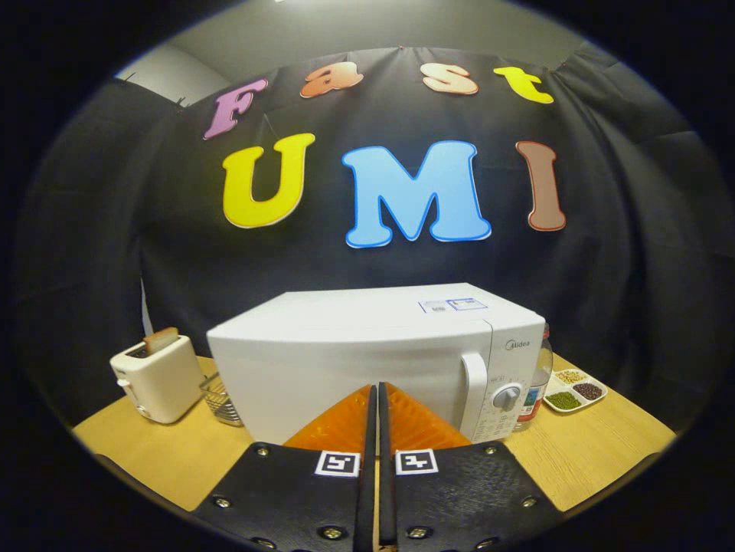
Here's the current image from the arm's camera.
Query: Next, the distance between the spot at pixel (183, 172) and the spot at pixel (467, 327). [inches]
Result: 40.2 in
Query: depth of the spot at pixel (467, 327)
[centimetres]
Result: 23.2 cm
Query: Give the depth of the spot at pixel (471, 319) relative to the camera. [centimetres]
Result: 25.5 cm
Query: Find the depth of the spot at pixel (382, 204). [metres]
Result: 0.580 m
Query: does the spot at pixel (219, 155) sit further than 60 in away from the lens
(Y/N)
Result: N
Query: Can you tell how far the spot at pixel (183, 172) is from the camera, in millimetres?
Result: 657 mm
